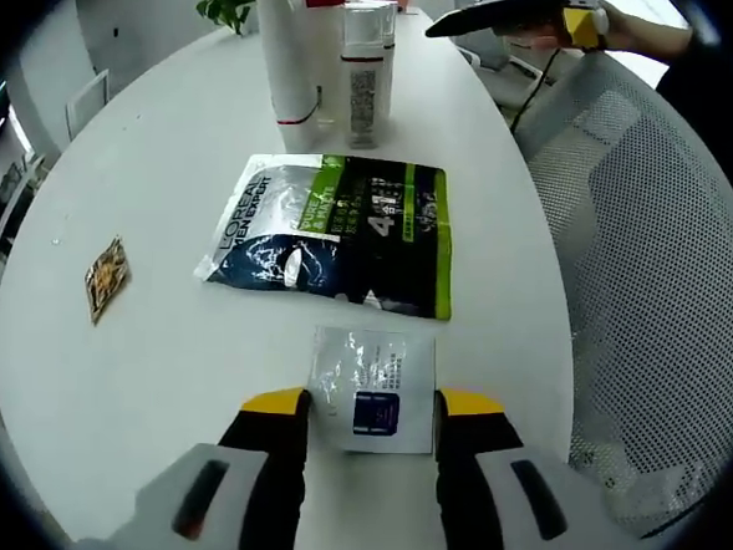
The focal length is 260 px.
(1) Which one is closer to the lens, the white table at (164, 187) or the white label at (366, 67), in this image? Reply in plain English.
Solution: It's the white label.
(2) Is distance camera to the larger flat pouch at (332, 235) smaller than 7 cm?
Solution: no
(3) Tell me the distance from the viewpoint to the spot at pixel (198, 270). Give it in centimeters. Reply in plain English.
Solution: Roughly 15.1 cm from the viewpoint.
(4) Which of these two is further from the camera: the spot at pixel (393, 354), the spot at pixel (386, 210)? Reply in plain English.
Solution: The spot at pixel (386, 210) is deeper.
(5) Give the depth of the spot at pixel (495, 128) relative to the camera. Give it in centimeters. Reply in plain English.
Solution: Approximately 23.7 cm.
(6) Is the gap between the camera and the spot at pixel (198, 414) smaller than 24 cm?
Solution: yes
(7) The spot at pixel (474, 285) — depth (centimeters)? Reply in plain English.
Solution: That's 15.3 cm.
